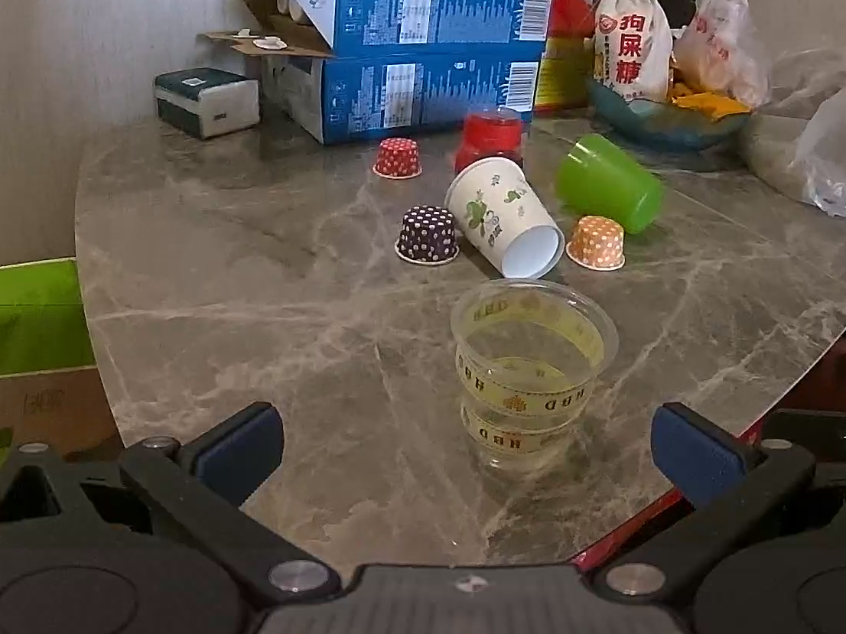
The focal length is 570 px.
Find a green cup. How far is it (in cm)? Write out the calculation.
Pixel: (600, 178)
Edges: (565, 157), (654, 218)
Size in pixels = sqrt((654 - 565)^2 + (218 - 157)^2) = 108 px
True size: about 9.8 cm
Distance from the camera = focal length * true size / size in pixels = 570 * 9.8 / 108 = 51.7 cm
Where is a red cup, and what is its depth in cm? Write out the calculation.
Pixel: (493, 133)
Edges: (461, 142), (522, 134)
Size in pixels = sqrt((522 - 461)^2 + (142 - 134)^2) = 62 px
True size: about 6.0 cm
Distance from the camera = focal length * true size / size in pixels = 570 * 6.0 / 62 = 55.2 cm
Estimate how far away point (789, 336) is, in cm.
39.4
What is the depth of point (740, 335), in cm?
38.9
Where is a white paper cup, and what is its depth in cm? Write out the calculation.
Pixel: (502, 216)
Edges: (471, 243), (538, 199)
Size in pixels = sqrt((538 - 471)^2 + (243 - 199)^2) = 80 px
True size: about 5.9 cm
Distance from the camera = focal length * true size / size in pixels = 570 * 5.9 / 80 = 42.0 cm
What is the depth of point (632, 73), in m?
0.675
